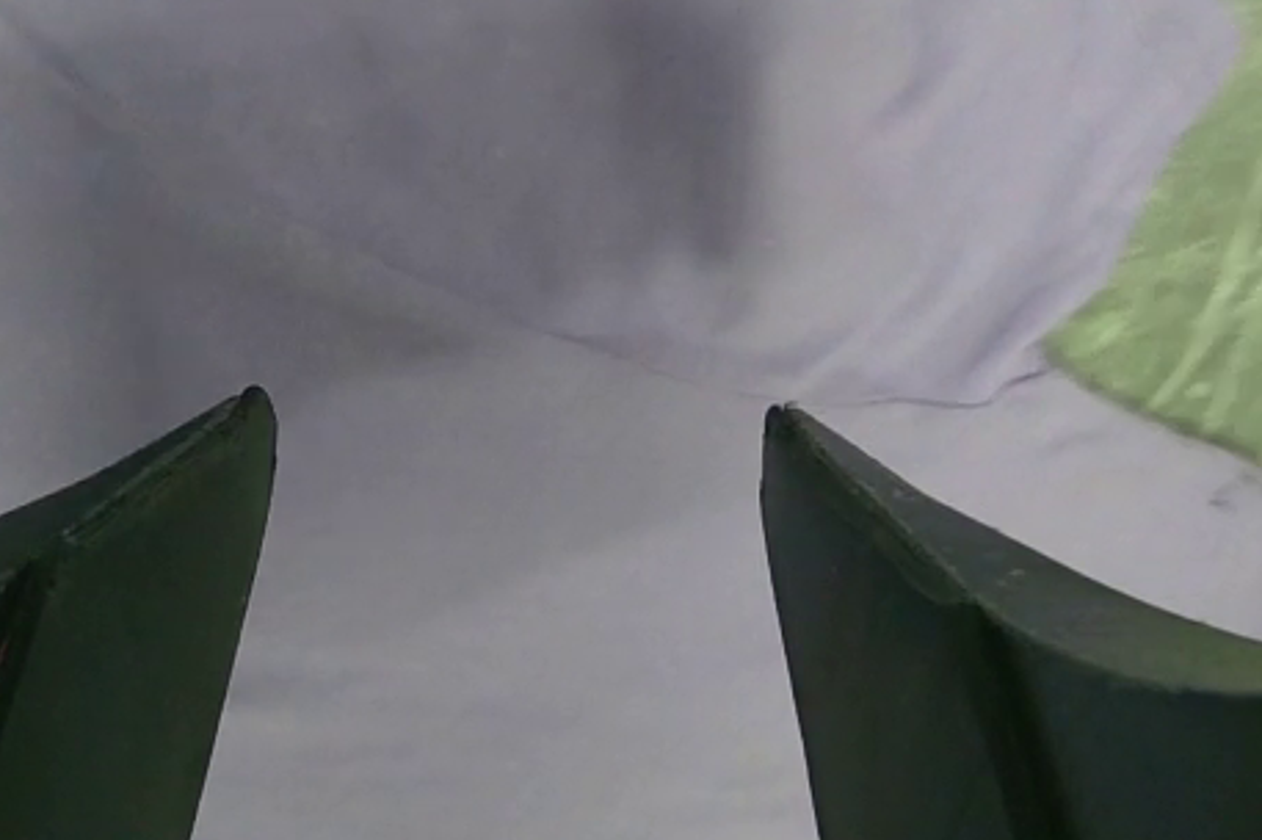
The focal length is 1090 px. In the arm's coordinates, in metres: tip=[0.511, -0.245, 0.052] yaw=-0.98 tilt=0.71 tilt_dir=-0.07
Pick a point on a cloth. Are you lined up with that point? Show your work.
Cloth: pixel (595, 42)
Spot straight below the gripper: (420, 338)
Error right in the image ~ 0.031 m
Error up in the image ~ 0.047 m
Image right, in the arm's axes = (cos(yaw), sin(yaw)) = (cos(-0.98), sin(-0.98)) = (0.557, -0.830)
Image up, in the arm's axes = (-sin(yaw), cos(yaw)) = (0.830, 0.557)
Move = error right * image right + error up * image up = 0.031 * (0.557, -0.830) + 0.047 * (0.830, 0.557) = (0.056, 0.000) m
Target = tip + move = (0.511, -0.245) + (0.056, 0.000) = (0.567, -0.245) m
Distance to move = sqrt(0.056**2 + 0.000**2) = 0.056 m
Lined up (within 0.02 m)? 0.056 >= 0.02, so no
